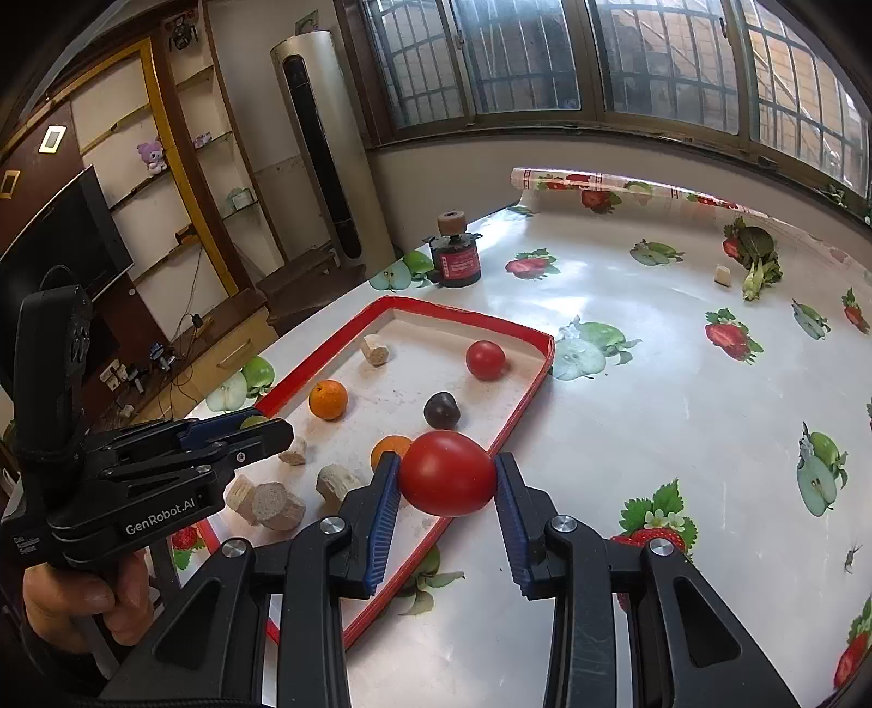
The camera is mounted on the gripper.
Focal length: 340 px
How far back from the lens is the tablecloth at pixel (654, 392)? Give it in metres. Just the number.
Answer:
0.236
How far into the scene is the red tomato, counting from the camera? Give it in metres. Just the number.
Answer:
0.105
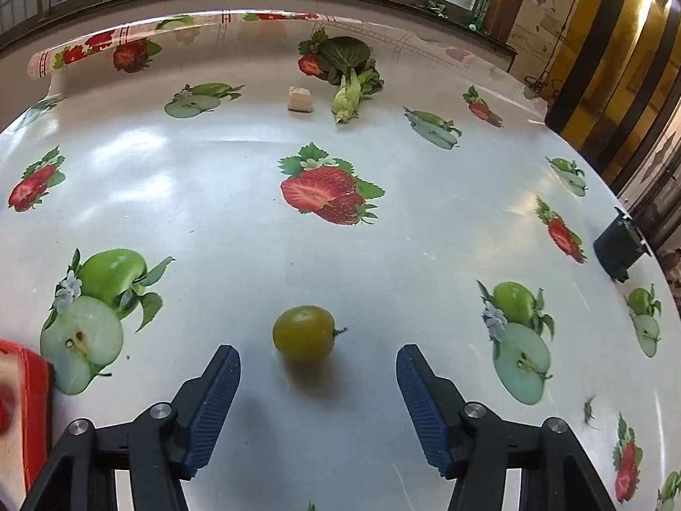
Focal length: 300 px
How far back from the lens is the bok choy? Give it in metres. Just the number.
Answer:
0.290
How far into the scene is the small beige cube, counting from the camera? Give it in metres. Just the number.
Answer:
0.262
